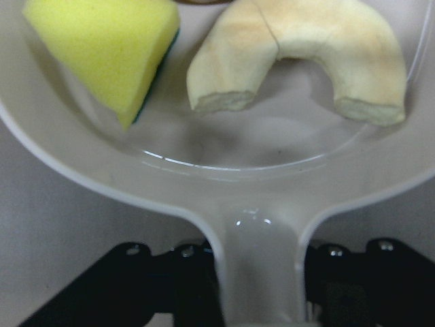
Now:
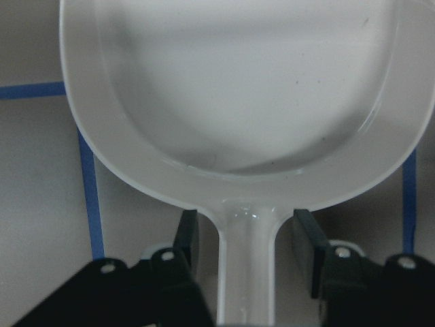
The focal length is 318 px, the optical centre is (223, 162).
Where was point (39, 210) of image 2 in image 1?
out of view
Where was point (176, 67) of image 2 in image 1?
out of view
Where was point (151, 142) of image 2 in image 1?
out of view
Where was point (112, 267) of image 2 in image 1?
on the gripper
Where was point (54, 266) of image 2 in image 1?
out of view
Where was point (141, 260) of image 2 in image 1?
on the gripper
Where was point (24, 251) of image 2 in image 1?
out of view
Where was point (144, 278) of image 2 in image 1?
on the gripper
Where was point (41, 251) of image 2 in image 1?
out of view
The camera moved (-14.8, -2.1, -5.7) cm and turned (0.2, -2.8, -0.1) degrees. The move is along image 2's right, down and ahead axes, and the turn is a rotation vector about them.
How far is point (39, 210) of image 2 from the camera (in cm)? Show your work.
Match in image 1: out of view, so can't triangulate
Depth ≈ 24.8 cm
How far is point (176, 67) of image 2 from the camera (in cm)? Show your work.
Match in image 1: out of view, so can't triangulate
Depth ≈ 21.4 cm
